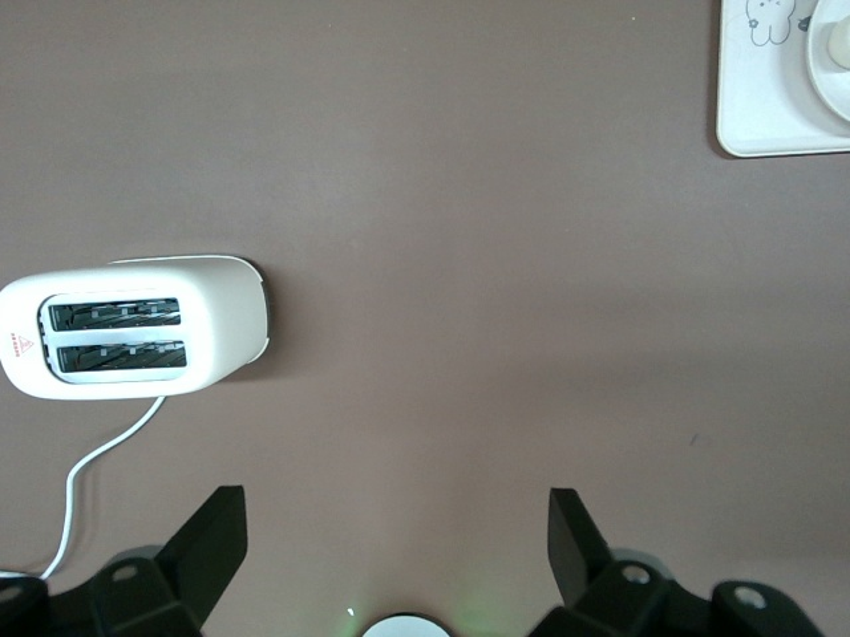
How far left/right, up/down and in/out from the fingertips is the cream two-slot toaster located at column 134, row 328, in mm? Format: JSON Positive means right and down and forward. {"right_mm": -283, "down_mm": -28, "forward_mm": 348}
